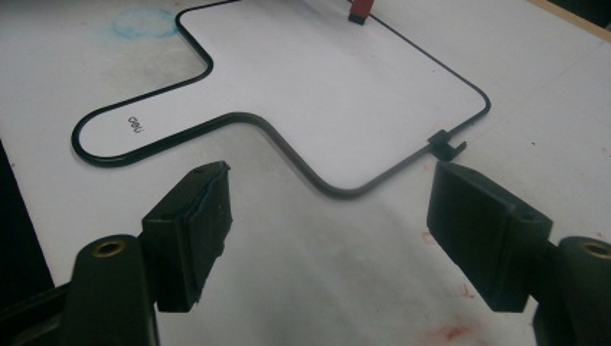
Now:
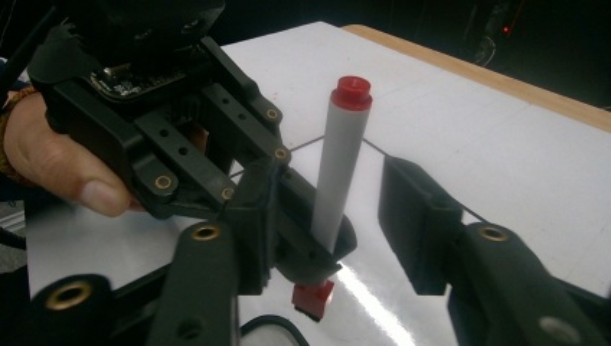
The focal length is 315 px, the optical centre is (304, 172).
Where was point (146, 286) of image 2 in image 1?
on the gripper
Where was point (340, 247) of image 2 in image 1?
moved
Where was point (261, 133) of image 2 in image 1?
moved
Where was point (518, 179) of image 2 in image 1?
[481, 45]
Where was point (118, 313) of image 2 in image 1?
on the gripper
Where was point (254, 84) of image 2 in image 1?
moved
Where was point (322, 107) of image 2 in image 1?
out of view
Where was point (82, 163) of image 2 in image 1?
out of view
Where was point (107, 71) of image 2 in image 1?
out of view
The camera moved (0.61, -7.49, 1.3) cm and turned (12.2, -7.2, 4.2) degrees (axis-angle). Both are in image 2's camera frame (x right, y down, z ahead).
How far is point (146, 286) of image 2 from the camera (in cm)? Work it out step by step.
Match in image 1: it moves with the camera, so can't triangulate
Depth ≈ 6.1 cm
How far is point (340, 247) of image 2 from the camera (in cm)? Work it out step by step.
Match in image 1: it moved, so can't triangulate
Depth ≈ 12.1 cm
